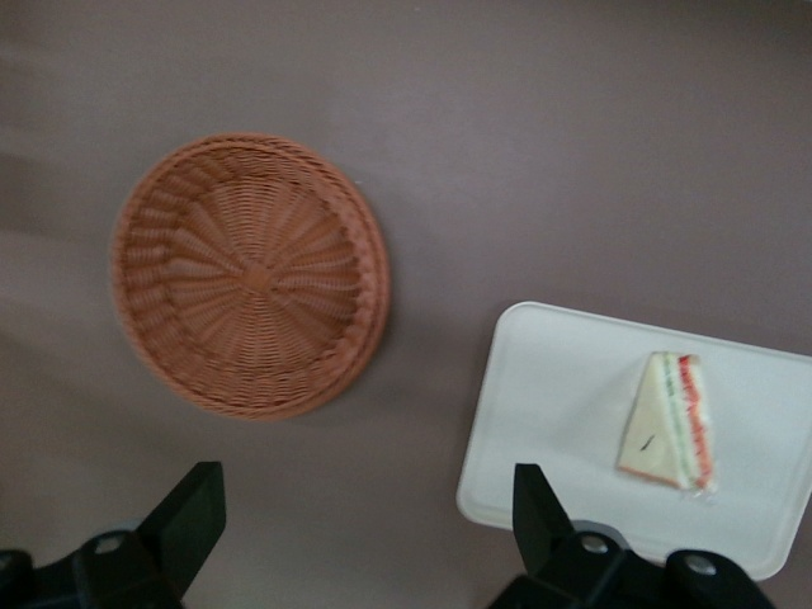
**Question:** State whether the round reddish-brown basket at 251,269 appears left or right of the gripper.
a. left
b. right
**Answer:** a. left

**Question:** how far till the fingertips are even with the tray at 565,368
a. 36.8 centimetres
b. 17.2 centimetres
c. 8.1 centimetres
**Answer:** a. 36.8 centimetres

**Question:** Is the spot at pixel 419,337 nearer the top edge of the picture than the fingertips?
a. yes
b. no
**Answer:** a. yes

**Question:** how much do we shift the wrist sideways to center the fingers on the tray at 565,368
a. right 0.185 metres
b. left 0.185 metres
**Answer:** a. right 0.185 metres

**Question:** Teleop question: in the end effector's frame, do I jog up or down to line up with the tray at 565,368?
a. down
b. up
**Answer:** a. down

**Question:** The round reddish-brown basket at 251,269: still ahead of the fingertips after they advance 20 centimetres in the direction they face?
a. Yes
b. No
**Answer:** a. Yes

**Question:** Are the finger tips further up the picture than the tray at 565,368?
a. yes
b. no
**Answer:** b. no

